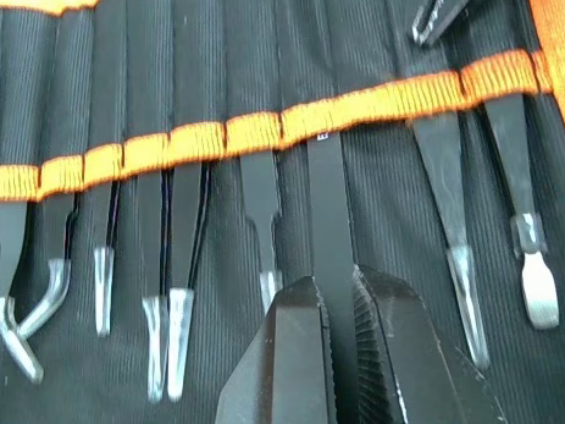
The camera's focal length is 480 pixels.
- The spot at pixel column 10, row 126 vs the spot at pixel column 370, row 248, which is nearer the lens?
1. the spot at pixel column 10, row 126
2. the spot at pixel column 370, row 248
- 2
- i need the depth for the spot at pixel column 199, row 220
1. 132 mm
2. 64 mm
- 1
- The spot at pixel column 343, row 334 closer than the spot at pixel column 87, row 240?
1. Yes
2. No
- 1
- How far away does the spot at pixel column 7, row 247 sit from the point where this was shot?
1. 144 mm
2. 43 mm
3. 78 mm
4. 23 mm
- 1
